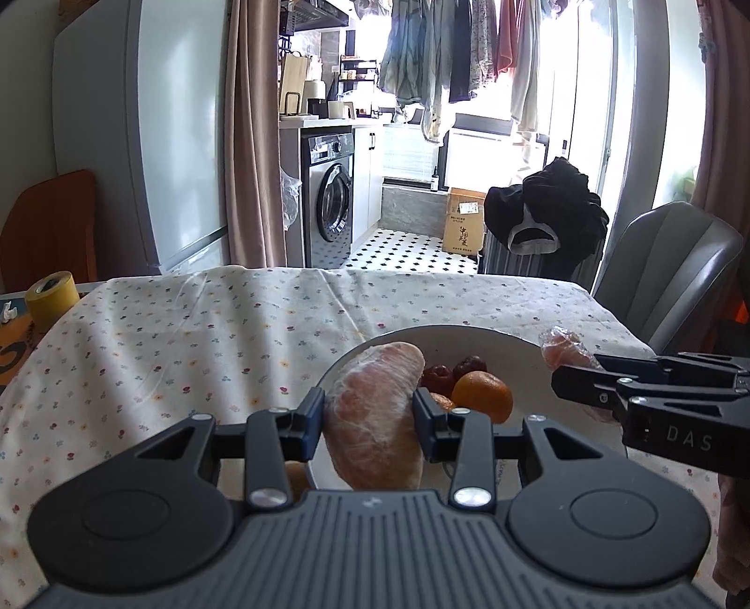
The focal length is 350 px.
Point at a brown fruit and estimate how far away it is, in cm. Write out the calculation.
Pixel: (475, 362)
Edges: (452, 372), (484, 361)
Apparent size = √((484 − 452)² + (372 − 361)²) = 34 px
Real size ≈ 2.6 cm
Distance = focal length × real size / apparent size = 350 × 2.6 / 34 = 26.8 cm
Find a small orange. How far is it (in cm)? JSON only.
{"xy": [483, 392], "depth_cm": 21.2}
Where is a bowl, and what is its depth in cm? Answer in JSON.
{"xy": [514, 360], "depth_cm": 25.7}
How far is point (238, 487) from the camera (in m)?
0.181
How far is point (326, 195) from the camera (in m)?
1.676
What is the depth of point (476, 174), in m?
2.439
